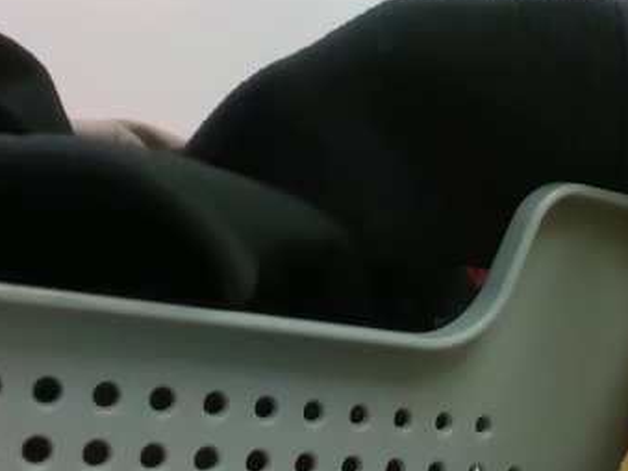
- I want to know how far the spot at pixel x=256, y=260 is from the camera. Reply in plain English.
- I'd say 20.5cm.
- the depth at the spot at pixel x=200, y=288? Reply in plain English.
- Close to 20.2cm.
- Estimate the camera's range to the spot at pixel x=365, y=449. Reply in plain English.
- 22.4cm or so.
- Distance of the spot at pixel x=488, y=62 from the lens? Reply in plain English.
- Estimated at 22.8cm.
- How far away from the viewer does the spot at pixel x=130, y=219 sit? Reply in plain English.
- Somewhere near 18.9cm.
- Please compute the straight-line distance between the spot at pixel x=488, y=62 and the spot at pixel x=256, y=260. Reply in plain English.
- About 6.5cm apart.
- Using depth, how far is the spot at pixel x=365, y=449 from the spot at pixel x=102, y=73? Reply in plain English.
- 27.3cm
- Estimate depth: the spot at pixel x=102, y=73. Reply in plain English.
- 45.7cm or so.
